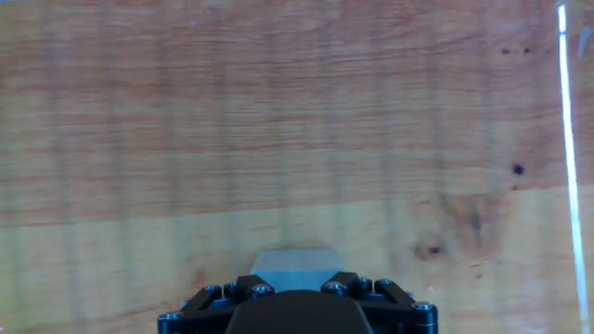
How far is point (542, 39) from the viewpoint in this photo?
1.069 ft

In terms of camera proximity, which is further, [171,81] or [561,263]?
[561,263]

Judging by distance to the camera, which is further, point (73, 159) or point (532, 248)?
point (532, 248)

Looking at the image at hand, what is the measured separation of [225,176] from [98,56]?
0.127 metres

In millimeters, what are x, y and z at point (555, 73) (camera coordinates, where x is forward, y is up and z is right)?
(327, 77, 199)

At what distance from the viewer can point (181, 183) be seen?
1.031 ft

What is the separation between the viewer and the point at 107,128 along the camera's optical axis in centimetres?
31.0

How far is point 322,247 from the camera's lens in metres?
0.322

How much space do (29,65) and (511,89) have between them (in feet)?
1.188

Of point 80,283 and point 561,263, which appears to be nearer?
point 80,283

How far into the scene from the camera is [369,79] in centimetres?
32.0

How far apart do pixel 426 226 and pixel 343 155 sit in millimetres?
85

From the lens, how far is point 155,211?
314 millimetres

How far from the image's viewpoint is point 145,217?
31.3cm

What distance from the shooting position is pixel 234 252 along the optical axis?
31.8cm

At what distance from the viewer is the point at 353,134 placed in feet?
1.052

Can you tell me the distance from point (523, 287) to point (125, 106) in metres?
0.336

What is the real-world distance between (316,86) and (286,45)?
38 mm

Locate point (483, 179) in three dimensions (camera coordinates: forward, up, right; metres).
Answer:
(0.327, -0.005, 0.142)

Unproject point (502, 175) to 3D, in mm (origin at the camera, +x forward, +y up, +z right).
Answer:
(328, -2, 157)

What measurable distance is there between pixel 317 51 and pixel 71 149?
196 millimetres
